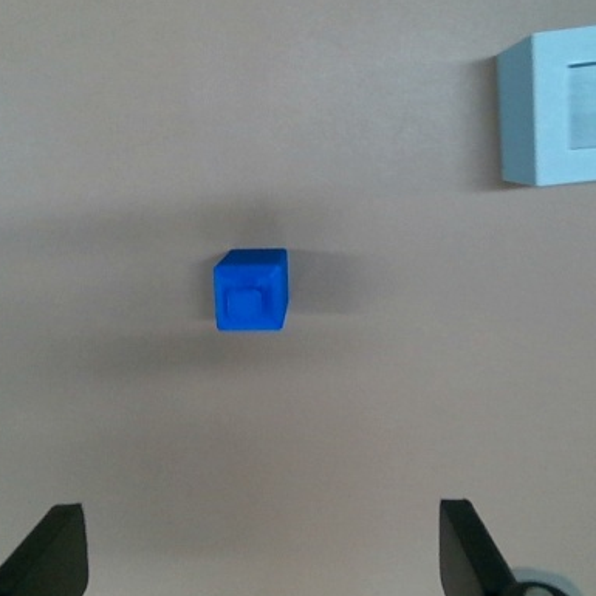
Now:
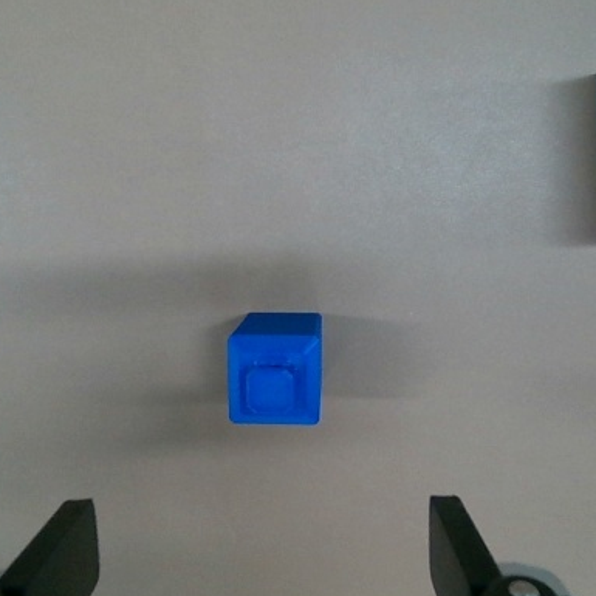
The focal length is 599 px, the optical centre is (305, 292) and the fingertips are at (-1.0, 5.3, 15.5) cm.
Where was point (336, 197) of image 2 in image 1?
[296, 157]
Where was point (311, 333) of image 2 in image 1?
[277, 263]
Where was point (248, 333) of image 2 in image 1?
[229, 264]
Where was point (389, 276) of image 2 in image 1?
[339, 218]
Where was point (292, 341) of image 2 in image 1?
[262, 268]
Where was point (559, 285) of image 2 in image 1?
[470, 223]
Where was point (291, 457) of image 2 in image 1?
[267, 359]
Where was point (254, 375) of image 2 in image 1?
[233, 294]
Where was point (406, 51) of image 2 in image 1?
[347, 40]
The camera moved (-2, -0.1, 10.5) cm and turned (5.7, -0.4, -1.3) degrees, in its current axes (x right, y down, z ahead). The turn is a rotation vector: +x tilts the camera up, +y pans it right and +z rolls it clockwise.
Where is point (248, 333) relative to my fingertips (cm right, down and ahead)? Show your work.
Same point in image 1: (229, 264)
Lens distortion: small, but the parallax is too slight for a reliable depth
Estimated depth: about 30.0 cm
Right of the camera = (x - centre x) * depth / focal length = (248 - 305) * 30.0 / 599 = -2.9 cm
Down from the camera = (y - centre y) * depth / focal length = (333 - 292) * 30.0 / 599 = 2.1 cm
From the fingertips = (right, down, depth) - fingertips = (-2.9, 2.1, 30.0) - (-1.0, 5.3, 15.5) = (-1.9, -3.2, 14.5) cm
Would closing now pinch that exact spot? no
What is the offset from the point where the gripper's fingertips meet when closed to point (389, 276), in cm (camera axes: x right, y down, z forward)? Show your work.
Same point in image 1: (339, 218)
Lens distortion: small
With the camera's turn undone = (339, 218) rotated by (-5.7, 0.4, 1.3) degrees = (344, 279)
Disparity in x = 344 - 389 = -45 px
Pixels from centre = 344 - 305 = 39 px
Depth = (focal length * move right - pixels from centre * move ahead) / disparity = (599 * (-2) - 39 * 10.5) / (-45) = (-1198 - 409.5) / (-45) = -1607.5 / (-45) = 35.7 cm
Right of the camera = (x - centre x) * depth / focal length = (389 - 305) * 35.7 / 599 = 5.0 cm
Down from the camera = (y - centre y) * depth / focal length = (276 - 292) * 35.7 / 599 = -1.0 cm
From the fingertips = (right, down, depth) - fingertips = (5.0, -1.0, 35.7) - (-1.0, 5.3, 15.5) = (6.0, -6.3, 20.2) cm
Would closing now pinch that exact spot? no
